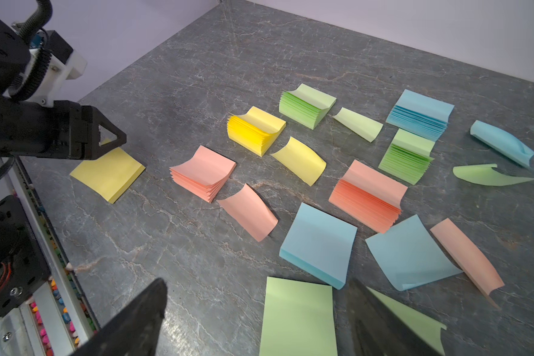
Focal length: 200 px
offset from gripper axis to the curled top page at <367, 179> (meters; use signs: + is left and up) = [-0.165, -0.048]
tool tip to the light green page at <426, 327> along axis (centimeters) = 6.6
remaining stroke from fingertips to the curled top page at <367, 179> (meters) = 0.203
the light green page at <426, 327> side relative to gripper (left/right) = right
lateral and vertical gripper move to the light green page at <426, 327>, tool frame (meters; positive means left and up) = [-0.184, -0.146]
